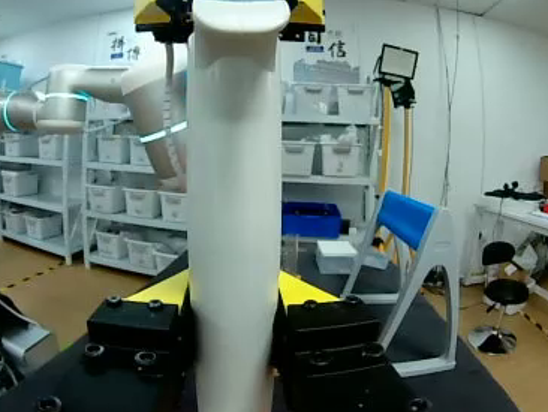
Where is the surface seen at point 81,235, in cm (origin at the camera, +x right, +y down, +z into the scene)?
(-183.7, 35.0, 265.2)

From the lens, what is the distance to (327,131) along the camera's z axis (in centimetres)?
246.0

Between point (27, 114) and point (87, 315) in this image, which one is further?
point (87, 315)

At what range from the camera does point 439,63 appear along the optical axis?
2.484 metres

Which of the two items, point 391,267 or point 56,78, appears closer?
point 56,78

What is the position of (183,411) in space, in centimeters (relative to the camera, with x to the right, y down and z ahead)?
(-10.8, 27.9, 34.5)

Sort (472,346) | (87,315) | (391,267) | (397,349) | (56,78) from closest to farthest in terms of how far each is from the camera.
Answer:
(397,349) < (56,78) < (391,267) < (472,346) < (87,315)

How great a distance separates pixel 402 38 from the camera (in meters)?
2.475

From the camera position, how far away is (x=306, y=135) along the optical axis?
8.217 ft

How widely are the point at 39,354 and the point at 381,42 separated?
324.3 centimetres

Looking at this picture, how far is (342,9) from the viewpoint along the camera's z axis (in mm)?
2472

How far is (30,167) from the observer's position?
9.364ft

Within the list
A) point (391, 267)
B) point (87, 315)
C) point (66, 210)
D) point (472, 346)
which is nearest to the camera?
point (391, 267)

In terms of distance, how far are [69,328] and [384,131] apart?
237.1cm

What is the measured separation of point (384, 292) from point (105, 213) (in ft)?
7.537

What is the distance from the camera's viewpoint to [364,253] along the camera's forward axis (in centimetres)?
69.0

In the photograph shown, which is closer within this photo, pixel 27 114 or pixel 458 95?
pixel 27 114

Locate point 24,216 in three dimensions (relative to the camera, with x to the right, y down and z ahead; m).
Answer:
(-2.546, 0.214, 2.532)

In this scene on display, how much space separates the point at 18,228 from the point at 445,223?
3630mm

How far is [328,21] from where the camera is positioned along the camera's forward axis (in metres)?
2.500

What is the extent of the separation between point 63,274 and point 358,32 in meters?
3.383

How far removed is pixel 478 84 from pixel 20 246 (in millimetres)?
4989

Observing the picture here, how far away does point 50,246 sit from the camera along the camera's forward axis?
2476 millimetres
